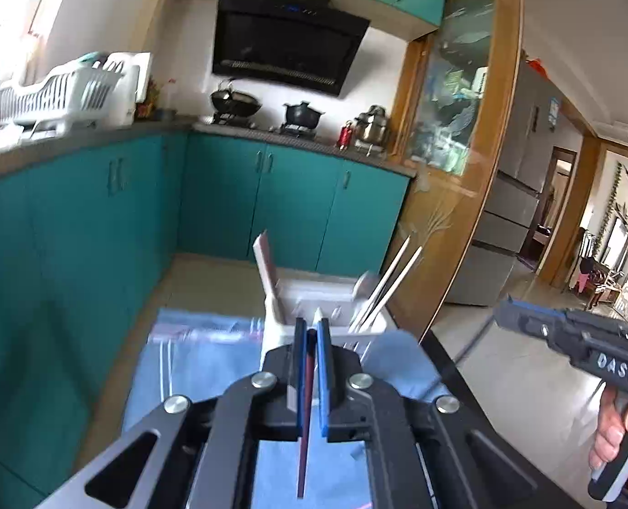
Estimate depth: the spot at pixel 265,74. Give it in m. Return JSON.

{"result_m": 1.52}

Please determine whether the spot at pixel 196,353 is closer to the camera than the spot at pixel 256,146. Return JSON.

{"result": true}

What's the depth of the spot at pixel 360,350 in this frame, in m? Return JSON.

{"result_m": 0.34}

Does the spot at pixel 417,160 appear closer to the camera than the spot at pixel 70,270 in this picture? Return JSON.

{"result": false}

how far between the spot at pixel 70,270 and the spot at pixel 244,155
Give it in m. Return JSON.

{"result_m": 1.05}

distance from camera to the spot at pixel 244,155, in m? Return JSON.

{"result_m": 1.34}

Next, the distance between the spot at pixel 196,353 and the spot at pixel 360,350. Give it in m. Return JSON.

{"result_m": 0.25}

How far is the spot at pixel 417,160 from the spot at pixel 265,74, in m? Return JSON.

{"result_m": 1.10}

